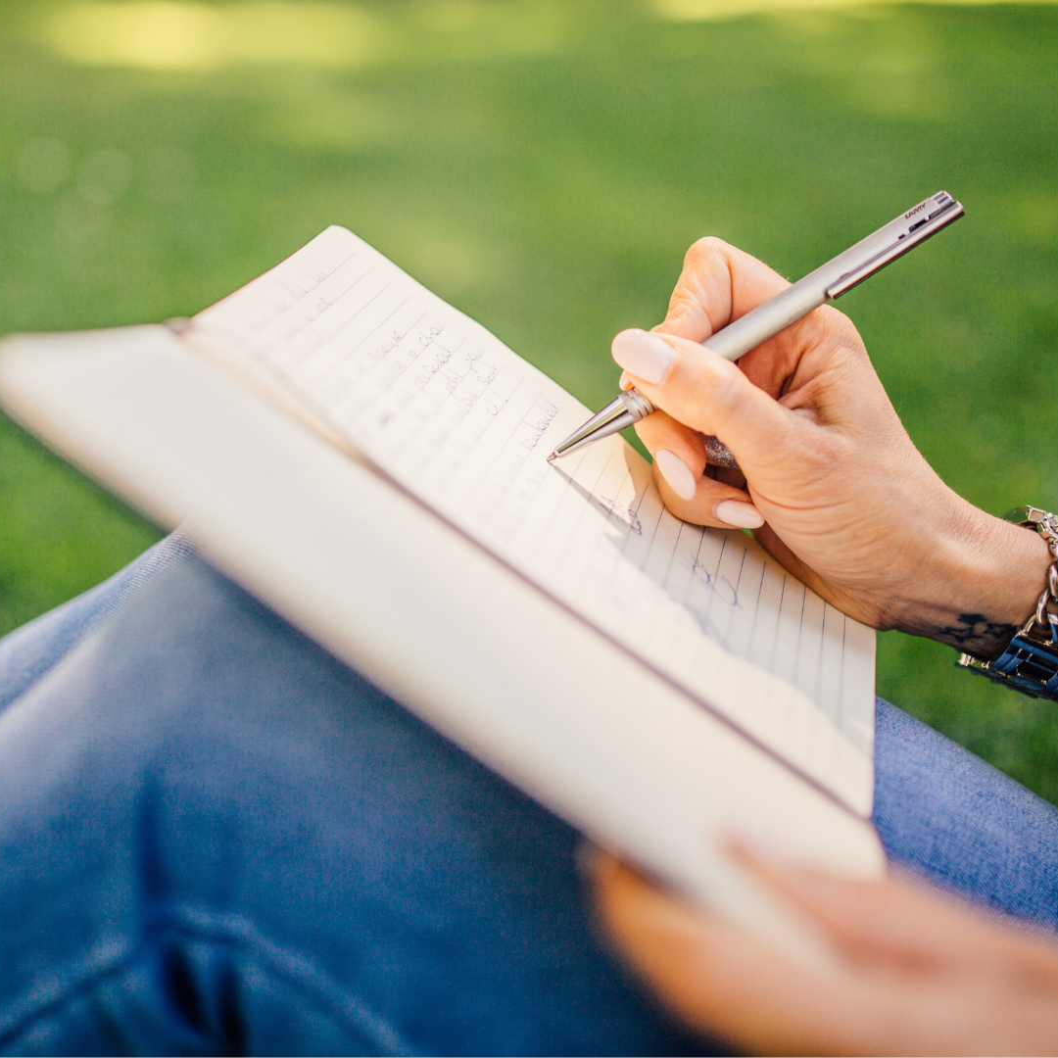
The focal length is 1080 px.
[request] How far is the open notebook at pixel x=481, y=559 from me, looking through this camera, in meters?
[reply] Close to 0.210m.
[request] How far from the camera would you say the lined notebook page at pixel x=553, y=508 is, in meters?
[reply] It's roughly 0.244m from the lens.
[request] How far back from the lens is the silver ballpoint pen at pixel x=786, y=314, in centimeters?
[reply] I'd estimate 29.0cm.
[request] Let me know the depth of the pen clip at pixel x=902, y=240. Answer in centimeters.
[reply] The depth is 28.9cm.
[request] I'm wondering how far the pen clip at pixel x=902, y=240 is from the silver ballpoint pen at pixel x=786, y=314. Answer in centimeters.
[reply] Roughly 3.7cm in a straight line.
